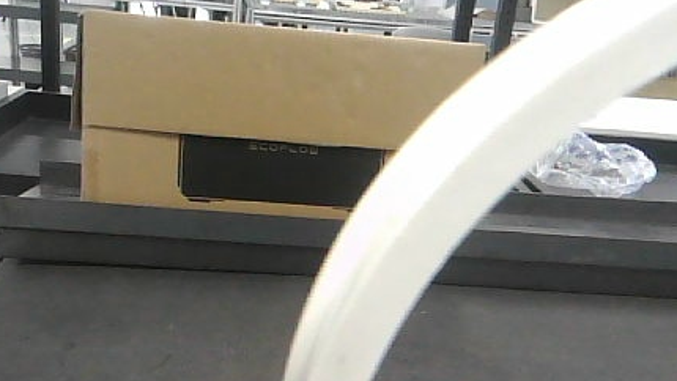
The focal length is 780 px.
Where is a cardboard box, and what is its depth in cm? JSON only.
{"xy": [207, 115], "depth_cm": 87.5}
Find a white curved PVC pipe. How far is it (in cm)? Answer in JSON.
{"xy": [630, 32], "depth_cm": 7.9}
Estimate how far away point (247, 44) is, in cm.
85.5
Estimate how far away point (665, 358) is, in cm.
83.2
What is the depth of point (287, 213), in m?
0.917
